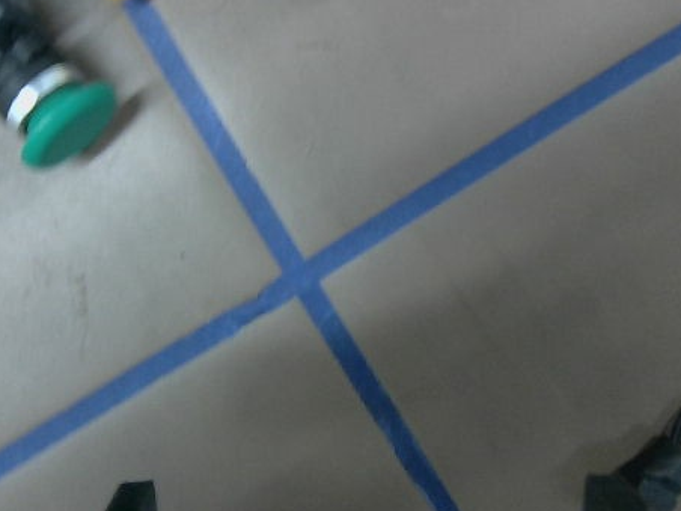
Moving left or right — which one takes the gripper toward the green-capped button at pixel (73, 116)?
Left
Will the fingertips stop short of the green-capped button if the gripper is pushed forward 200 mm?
No
